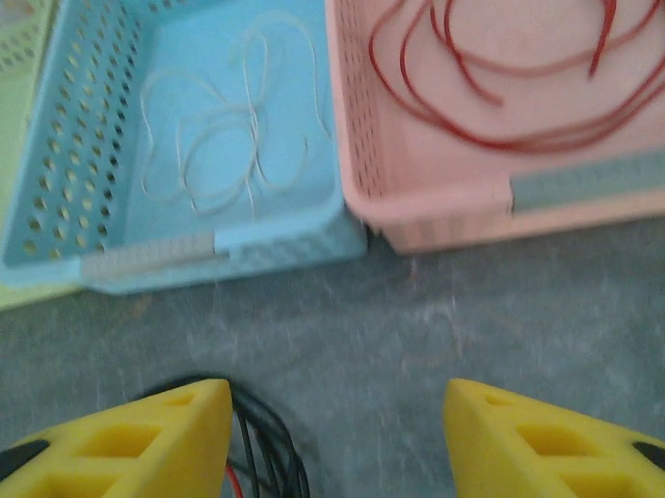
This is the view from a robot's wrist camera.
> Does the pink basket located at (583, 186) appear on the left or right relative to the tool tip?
right
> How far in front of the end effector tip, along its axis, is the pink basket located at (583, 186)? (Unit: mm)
approx. 72 millimetres
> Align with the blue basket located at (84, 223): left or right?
left
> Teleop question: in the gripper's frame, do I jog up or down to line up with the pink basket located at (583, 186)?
up
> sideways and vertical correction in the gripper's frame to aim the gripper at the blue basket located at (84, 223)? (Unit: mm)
left by 179 millimetres, down by 39 millimetres
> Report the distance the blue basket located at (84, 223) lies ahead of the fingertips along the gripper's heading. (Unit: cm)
approx. 19.6 centimetres
